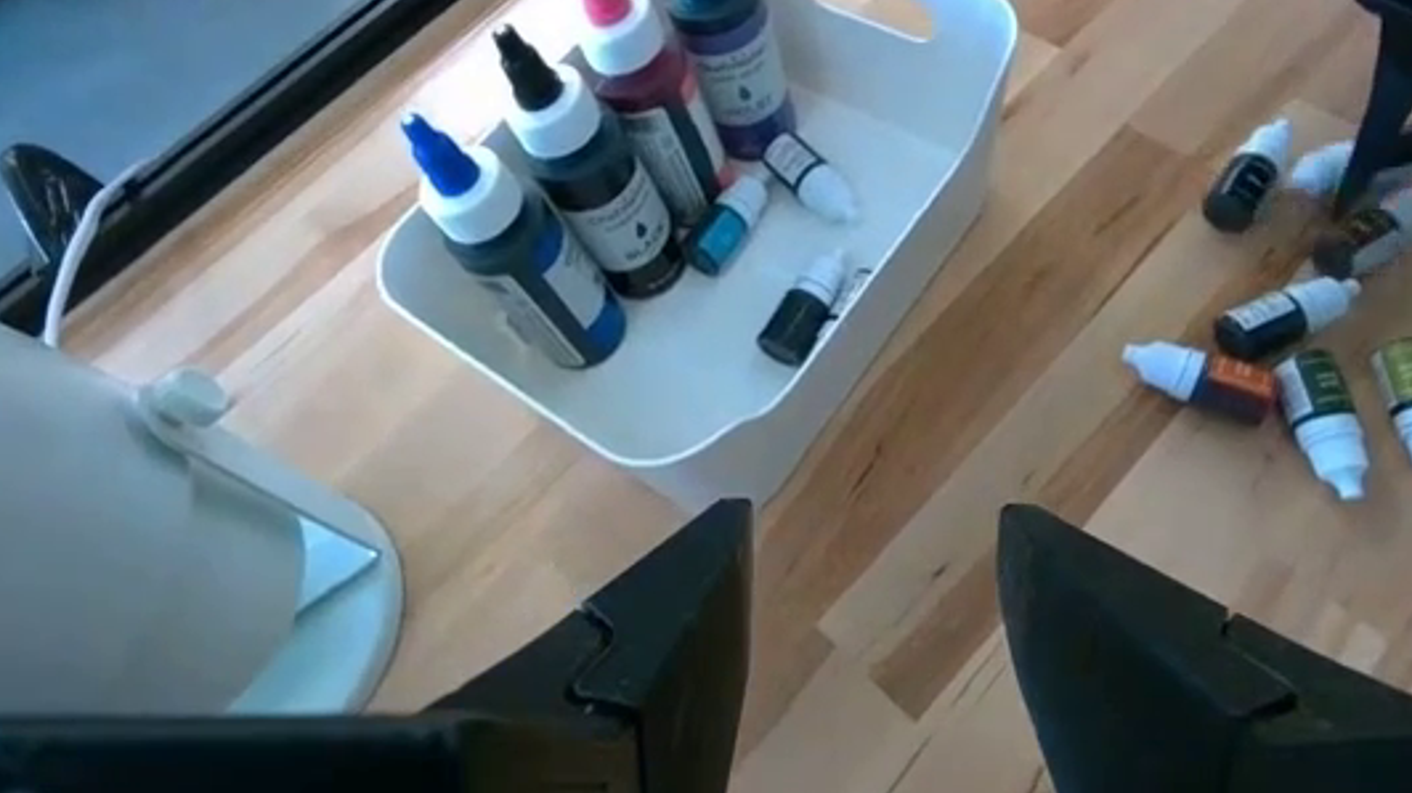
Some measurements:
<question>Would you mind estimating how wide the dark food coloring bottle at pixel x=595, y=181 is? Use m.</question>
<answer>0.033 m</answer>
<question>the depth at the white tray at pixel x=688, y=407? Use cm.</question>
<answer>32.8 cm</answer>
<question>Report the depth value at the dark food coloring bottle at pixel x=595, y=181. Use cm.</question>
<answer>29.2 cm</answer>
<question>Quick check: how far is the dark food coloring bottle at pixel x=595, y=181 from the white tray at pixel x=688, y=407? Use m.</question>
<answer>0.089 m</answer>
